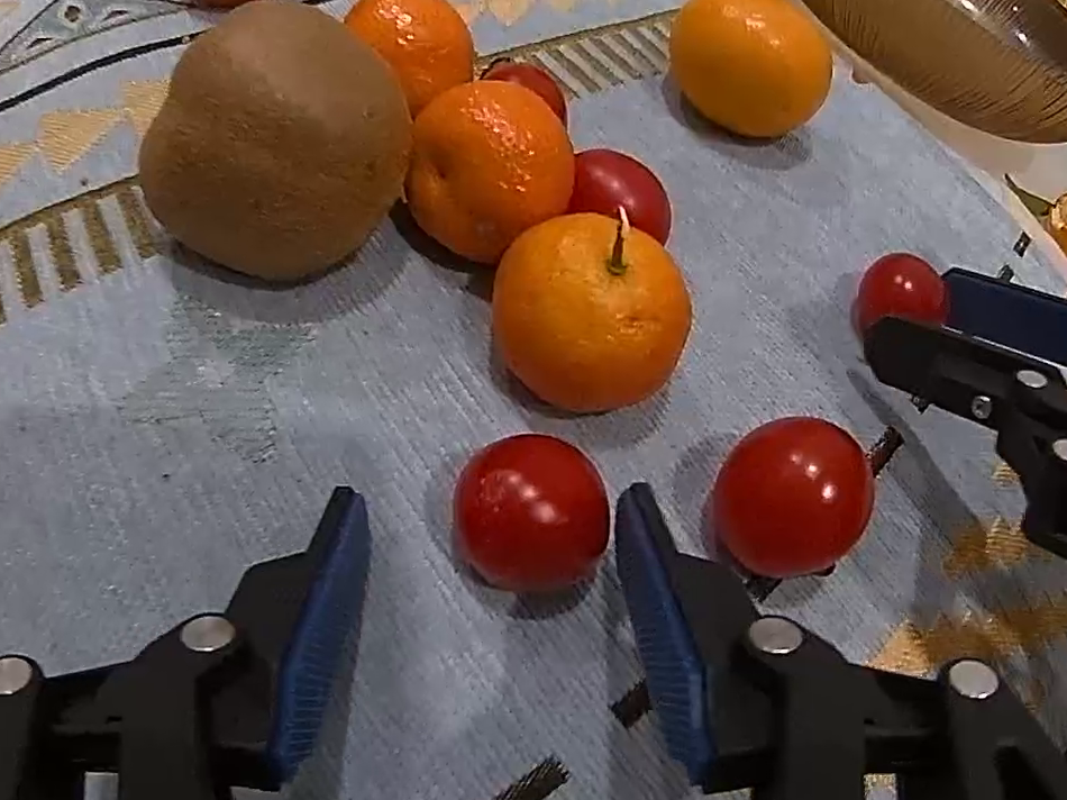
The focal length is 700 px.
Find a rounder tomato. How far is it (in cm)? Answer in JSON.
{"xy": [531, 509], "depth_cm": 11.1}
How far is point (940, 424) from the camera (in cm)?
16.7
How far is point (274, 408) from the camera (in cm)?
13.9
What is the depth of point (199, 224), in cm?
13.4
